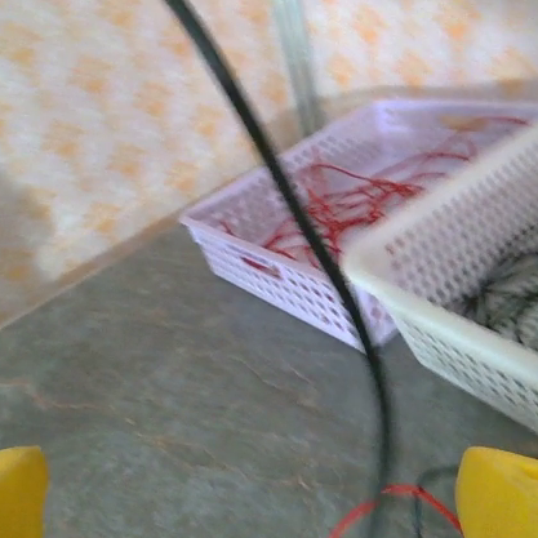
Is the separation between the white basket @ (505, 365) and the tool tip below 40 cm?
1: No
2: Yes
2
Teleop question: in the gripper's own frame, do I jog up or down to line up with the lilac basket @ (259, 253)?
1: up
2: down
2
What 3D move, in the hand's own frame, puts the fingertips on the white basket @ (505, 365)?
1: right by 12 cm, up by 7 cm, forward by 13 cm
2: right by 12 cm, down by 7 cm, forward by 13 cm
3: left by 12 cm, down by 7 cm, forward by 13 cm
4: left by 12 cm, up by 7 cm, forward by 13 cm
2
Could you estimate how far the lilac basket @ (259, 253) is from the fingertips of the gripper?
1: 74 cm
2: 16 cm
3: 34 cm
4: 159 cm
3
